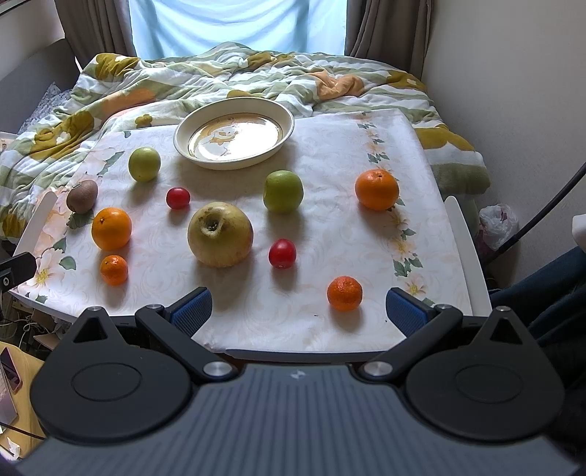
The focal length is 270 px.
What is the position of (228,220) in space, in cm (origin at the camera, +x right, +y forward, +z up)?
(-6.8, 26.6, 0.5)

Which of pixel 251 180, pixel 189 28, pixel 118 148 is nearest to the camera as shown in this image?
pixel 251 180

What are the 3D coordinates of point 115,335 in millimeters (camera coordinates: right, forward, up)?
(-54, 64, -33)

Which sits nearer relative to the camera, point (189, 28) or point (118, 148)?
point (118, 148)

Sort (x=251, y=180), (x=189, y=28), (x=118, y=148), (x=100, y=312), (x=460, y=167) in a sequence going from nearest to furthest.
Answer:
(x=100, y=312) < (x=251, y=180) < (x=118, y=148) < (x=460, y=167) < (x=189, y=28)

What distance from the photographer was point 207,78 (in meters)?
0.918

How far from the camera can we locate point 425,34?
40.91 inches

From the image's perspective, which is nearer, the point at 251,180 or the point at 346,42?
the point at 251,180

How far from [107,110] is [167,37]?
2.705ft

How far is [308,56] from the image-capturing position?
1129mm

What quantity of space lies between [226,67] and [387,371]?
1259 millimetres

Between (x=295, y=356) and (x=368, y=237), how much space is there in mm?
168

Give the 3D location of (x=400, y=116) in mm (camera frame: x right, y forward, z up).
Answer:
(203, 481, 212)

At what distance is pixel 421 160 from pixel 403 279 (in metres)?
0.219

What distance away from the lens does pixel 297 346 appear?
245 mm

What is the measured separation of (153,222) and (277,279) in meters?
0.187

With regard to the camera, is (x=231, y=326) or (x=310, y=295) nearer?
(x=231, y=326)

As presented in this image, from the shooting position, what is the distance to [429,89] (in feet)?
3.788

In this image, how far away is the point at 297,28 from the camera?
128.4cm

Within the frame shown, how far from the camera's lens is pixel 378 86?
96.3 centimetres

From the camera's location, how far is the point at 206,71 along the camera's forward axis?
941 millimetres

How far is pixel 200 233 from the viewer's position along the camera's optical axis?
0.857 feet

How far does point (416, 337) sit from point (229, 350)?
0.207m
